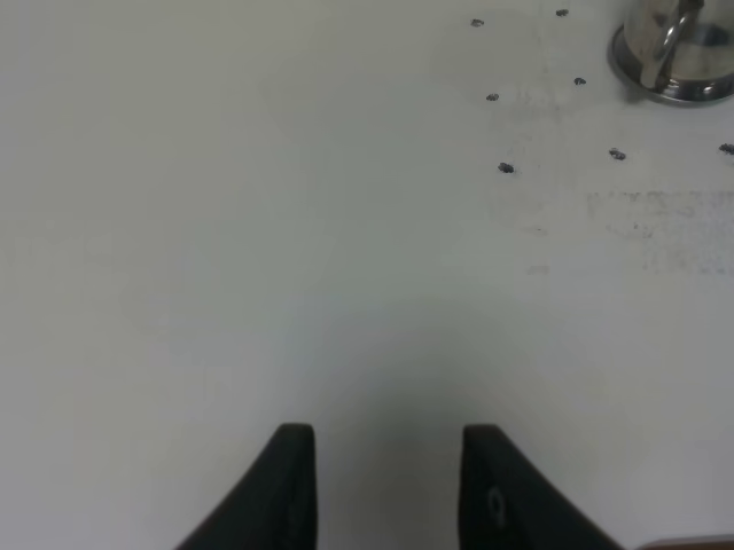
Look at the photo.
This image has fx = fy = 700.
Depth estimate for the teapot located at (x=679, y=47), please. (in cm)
43.1 centimetres.
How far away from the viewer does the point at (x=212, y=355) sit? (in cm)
36.9 centimetres.
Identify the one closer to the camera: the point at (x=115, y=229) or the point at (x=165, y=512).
The point at (x=165, y=512).
